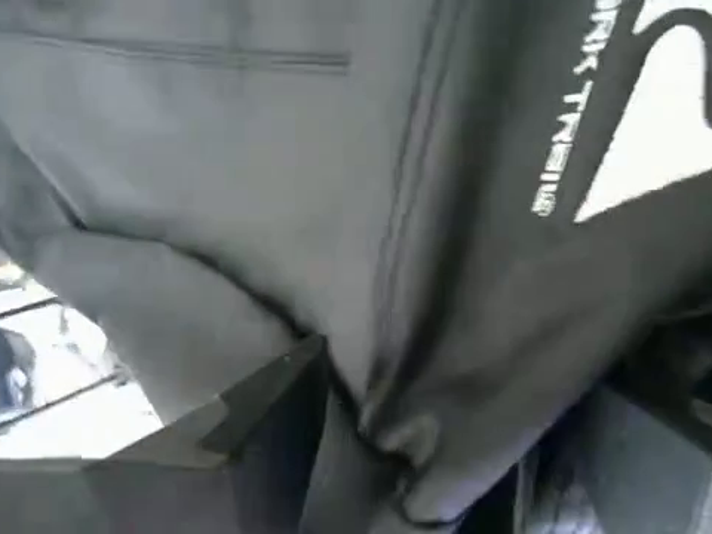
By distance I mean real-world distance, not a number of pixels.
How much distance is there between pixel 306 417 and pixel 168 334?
0.085 m

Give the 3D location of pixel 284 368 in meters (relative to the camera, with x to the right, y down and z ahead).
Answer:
(-0.013, 0.018, 0.086)

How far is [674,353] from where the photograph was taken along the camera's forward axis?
0.260 ft

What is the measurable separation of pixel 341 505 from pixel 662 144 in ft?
0.292

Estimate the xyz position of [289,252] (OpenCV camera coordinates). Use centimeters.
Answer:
(-1.7, -0.4, 13.0)

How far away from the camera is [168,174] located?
0.151 m

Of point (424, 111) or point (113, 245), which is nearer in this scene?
point (424, 111)

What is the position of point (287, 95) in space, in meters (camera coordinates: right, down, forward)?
(-0.017, -0.042, 0.119)

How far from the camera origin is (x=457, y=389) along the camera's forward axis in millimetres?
92

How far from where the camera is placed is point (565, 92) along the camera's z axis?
0.068 m

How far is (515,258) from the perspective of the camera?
8.1cm

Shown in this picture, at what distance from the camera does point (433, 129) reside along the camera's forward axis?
2.96 inches

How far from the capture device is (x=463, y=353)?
0.090m

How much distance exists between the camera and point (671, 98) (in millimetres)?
62

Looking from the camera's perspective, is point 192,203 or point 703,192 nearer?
point 703,192

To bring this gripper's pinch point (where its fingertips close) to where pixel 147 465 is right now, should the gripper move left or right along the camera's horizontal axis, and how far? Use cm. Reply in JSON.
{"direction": "left", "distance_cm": 3.7}

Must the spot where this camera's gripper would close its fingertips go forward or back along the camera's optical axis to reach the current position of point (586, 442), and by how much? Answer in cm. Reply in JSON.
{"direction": "back", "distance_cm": 2.5}

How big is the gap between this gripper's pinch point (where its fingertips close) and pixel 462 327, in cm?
2.1

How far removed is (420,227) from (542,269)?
0.071 ft

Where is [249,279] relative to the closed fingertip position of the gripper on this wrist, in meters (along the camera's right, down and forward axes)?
(-0.049, -0.016, 0.034)

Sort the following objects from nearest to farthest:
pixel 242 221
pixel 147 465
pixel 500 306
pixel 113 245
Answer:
pixel 147 465 < pixel 500 306 < pixel 242 221 < pixel 113 245

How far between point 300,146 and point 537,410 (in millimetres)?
81

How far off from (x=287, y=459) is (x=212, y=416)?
0.016 meters

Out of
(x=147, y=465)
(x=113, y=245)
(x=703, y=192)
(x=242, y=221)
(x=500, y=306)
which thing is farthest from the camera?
(x=113, y=245)

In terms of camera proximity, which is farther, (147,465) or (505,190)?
(505,190)

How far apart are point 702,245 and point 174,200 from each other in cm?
13.8

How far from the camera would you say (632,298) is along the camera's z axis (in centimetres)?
7.1
